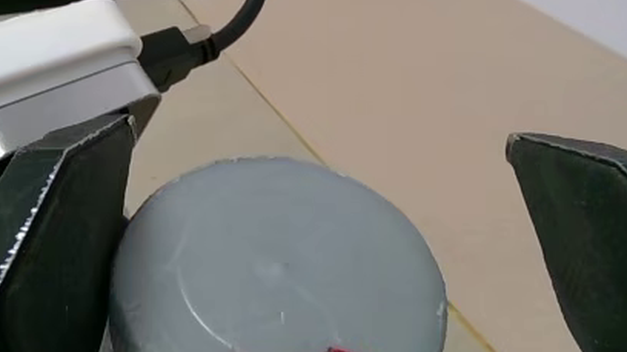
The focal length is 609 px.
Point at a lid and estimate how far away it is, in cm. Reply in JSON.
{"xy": [280, 260], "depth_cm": 8.1}
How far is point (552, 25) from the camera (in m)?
0.736
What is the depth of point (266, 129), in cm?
46.8
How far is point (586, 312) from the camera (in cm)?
7.9
